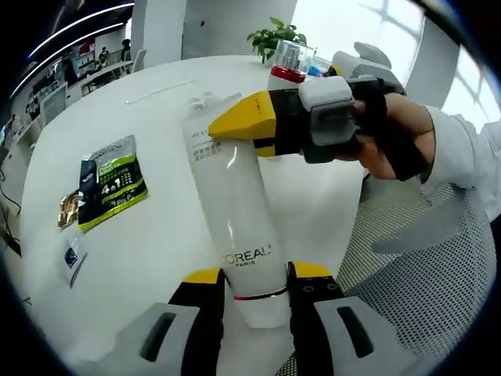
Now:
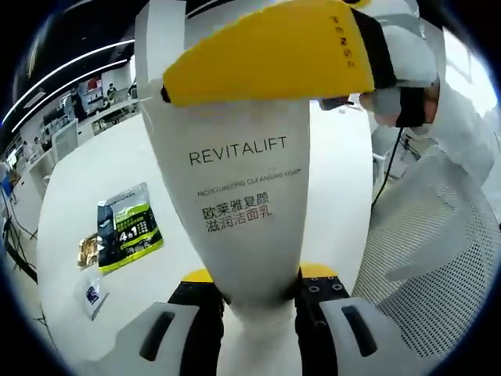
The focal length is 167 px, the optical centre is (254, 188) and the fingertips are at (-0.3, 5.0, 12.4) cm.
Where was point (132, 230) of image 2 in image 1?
[115, 182]
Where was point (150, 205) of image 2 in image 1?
[136, 156]
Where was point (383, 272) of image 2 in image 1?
[372, 245]
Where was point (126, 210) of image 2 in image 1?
[110, 162]
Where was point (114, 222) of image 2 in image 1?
[97, 176]
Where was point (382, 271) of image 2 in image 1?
[370, 244]
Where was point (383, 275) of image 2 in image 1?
[371, 246]
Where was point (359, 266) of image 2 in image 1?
[349, 239]
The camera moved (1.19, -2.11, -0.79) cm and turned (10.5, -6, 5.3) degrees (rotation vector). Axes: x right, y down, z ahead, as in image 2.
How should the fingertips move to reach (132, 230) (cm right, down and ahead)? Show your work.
In image 1: (115, 182)
Lens distortion: too large to triangulate
Estimated depth ≈ 19.2 cm
Right of the camera ≈ -18.0 cm
Down from the camera ≈ 6.3 cm
Offset = (right, down, depth) - fingertips = (-18.0, 6.3, 19.2) - (-0.3, 5.0, 12.4) = (-17.7, 1.3, 6.8) cm
Between the fingers? no
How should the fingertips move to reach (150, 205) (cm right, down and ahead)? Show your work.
In image 1: (136, 156)
Lens distortion: too large to triangulate
Estimated depth ≈ 23.6 cm
Right of the camera ≈ -17.2 cm
Down from the camera ≈ 2.9 cm
Offset = (right, down, depth) - fingertips = (-17.2, 2.9, 23.6) - (-0.3, 5.0, 12.4) = (-16.9, -2.1, 11.2) cm
Between the fingers? no
